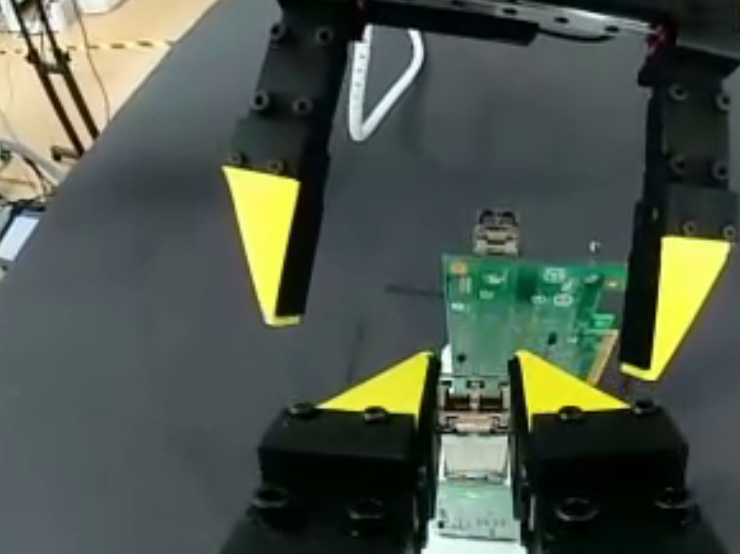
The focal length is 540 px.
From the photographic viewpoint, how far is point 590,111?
42.5 cm

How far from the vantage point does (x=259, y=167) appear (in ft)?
0.43

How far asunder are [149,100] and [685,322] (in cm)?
55.7

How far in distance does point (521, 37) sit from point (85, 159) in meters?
0.48

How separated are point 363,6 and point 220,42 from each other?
19.82 inches

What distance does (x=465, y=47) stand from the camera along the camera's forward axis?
50.5 centimetres

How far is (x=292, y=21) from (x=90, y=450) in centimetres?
30.3

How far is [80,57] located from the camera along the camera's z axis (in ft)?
7.44

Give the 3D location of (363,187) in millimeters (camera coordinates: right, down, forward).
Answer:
(-5, -68, 411)

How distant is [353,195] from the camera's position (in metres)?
0.41

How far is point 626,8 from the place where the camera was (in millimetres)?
117

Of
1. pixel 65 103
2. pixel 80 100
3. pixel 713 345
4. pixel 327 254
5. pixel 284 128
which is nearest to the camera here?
pixel 284 128

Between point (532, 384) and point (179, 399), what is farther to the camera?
point (179, 399)

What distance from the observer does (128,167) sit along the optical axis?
468 mm

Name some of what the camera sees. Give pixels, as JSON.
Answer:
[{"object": "small metal optical module", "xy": [473, 430]}]

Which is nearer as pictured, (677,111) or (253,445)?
(677,111)

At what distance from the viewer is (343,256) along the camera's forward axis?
37.5cm

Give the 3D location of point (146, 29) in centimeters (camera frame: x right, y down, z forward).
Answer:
(-116.1, -112.0, 230.2)
